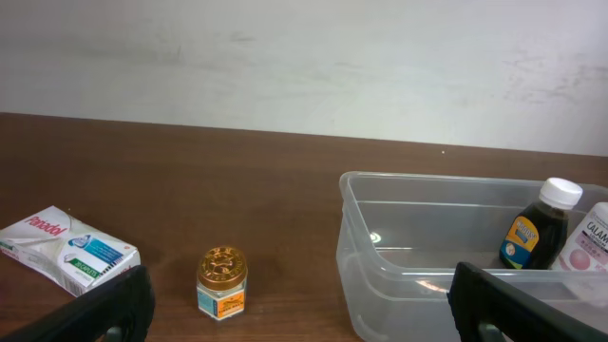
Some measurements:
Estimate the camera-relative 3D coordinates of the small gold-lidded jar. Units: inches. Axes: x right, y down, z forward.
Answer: [-2.6, 3.0, 9.7]
